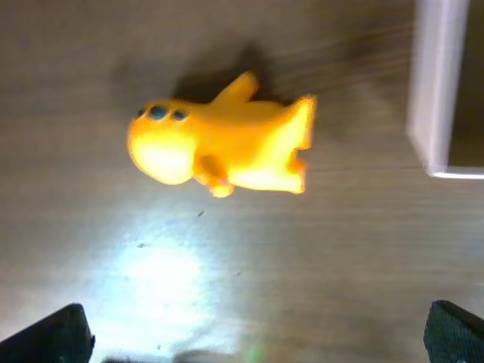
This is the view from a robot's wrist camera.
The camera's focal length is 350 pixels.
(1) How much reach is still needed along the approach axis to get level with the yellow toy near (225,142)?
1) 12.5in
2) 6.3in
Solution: 2
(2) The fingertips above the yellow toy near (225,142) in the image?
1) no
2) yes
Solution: 1
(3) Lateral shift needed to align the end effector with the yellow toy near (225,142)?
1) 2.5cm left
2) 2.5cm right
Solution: 1
